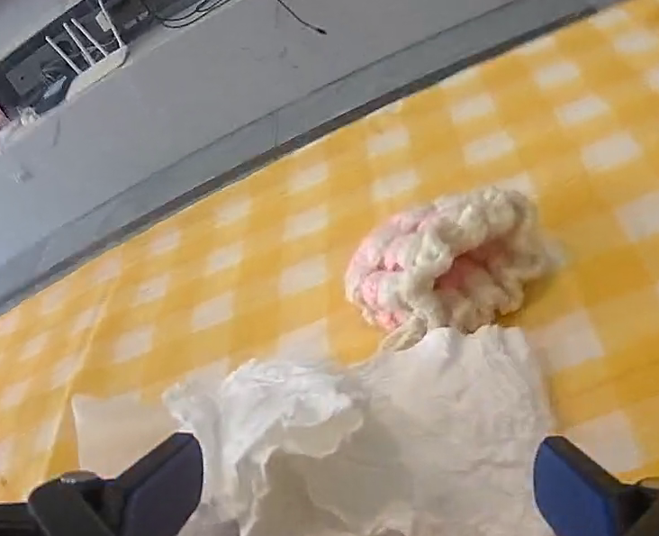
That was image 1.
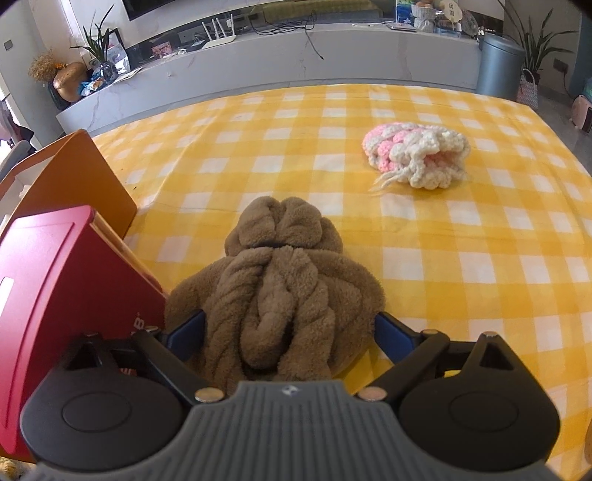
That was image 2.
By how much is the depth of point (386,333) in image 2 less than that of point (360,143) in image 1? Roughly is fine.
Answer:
36 cm
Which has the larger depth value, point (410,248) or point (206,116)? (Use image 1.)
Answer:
point (206,116)
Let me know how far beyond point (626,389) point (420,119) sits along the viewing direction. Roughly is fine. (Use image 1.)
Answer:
22 cm
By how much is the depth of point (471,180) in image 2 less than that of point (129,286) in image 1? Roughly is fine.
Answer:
26 cm
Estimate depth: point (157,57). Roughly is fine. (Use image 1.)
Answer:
156 cm
